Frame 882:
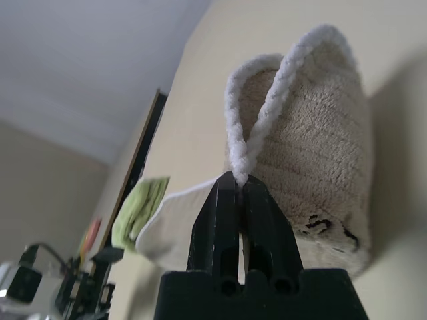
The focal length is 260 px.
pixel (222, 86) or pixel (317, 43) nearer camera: Pixel (317, 43)
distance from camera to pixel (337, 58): 14.7 centimeters
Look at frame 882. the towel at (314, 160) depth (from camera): 13.8 centimeters
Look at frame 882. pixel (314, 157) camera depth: 13.9 centimeters
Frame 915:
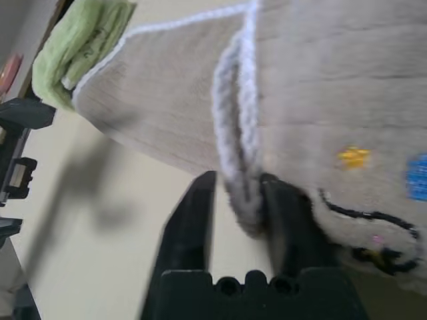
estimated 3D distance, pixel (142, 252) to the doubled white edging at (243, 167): 11.8 centimeters
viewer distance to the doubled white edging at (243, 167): 12.9 centimeters
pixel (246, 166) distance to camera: 12.9 centimeters
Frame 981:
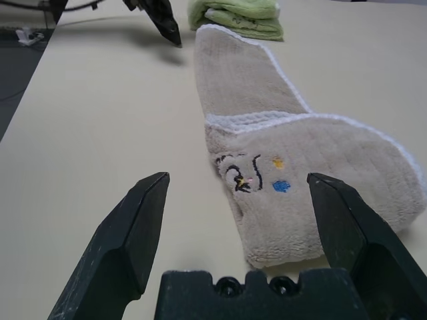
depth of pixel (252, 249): 16.9 centimeters
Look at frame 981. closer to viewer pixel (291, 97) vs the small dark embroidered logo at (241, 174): The small dark embroidered logo at (241, 174)
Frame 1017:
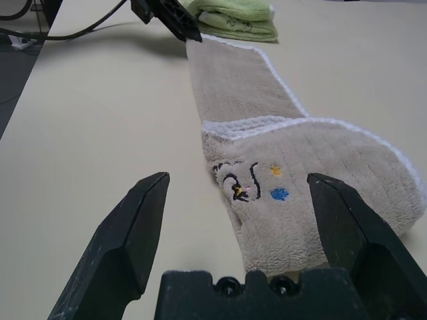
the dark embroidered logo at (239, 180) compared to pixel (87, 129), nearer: The dark embroidered logo at (239, 180)
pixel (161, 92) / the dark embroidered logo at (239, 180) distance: 18.2 centimeters
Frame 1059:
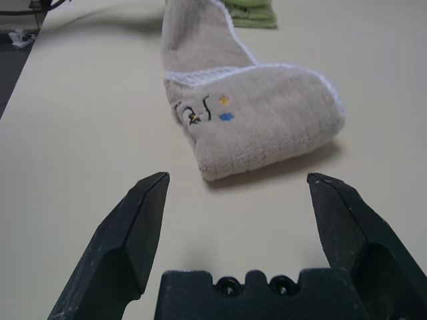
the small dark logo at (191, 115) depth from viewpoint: 23.5 centimeters
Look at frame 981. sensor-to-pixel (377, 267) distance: 7.6 centimeters
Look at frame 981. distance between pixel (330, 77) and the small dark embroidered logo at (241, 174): 30.2 centimeters
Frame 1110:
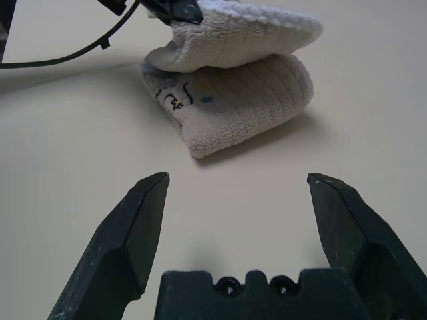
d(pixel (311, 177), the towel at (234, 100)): 14.0 centimeters
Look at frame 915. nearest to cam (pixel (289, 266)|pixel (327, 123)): Pixel (289, 266)
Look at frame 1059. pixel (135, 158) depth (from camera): 22.7 centimeters
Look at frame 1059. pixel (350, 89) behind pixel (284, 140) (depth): 11.4 centimeters
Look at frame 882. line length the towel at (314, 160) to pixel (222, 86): 44.9 centimeters
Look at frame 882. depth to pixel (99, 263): 41.9 centimeters
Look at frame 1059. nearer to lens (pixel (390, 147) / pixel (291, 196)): Pixel (291, 196)
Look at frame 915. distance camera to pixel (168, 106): 21.0 centimeters
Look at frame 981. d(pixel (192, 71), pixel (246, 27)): 21.0 centimeters
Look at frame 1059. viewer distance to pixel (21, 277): 15.5 centimeters
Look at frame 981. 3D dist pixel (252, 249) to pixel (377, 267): 9.8 centimeters
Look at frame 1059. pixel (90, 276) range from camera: 6.8 centimeters
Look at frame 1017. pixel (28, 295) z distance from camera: 15.4 centimeters
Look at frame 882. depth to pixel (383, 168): 17.1 centimeters
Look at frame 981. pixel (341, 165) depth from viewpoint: 19.9 centimeters
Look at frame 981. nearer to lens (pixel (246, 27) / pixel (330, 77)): Pixel (330, 77)
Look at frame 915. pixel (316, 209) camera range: 10.1 centimeters
